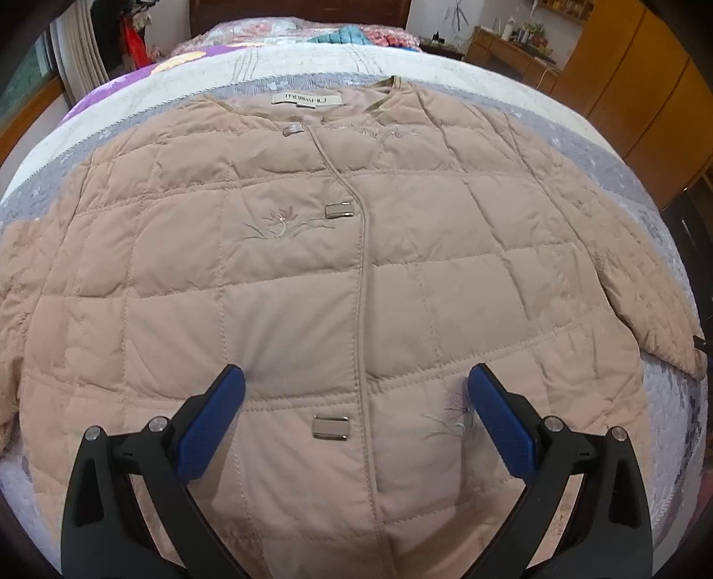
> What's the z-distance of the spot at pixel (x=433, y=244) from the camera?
In this image, the depth of the spot at pixel (x=433, y=244) is roughly 0.137 m.
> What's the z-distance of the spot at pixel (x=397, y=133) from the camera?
In this image, the depth of the spot at pixel (x=397, y=133) is roughly 0.172 m.
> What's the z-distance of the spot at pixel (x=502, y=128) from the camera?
In this image, the depth of the spot at pixel (x=502, y=128) is roughly 0.206 m.
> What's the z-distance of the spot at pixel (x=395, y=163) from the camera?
In this image, the depth of the spot at pixel (x=395, y=163) is roughly 0.159 m.
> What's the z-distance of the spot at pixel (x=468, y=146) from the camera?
In this image, the depth of the spot at pixel (x=468, y=146) is roughly 0.179 m.
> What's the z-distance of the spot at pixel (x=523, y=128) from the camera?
In this image, the depth of the spot at pixel (x=523, y=128) is roughly 0.231 m.
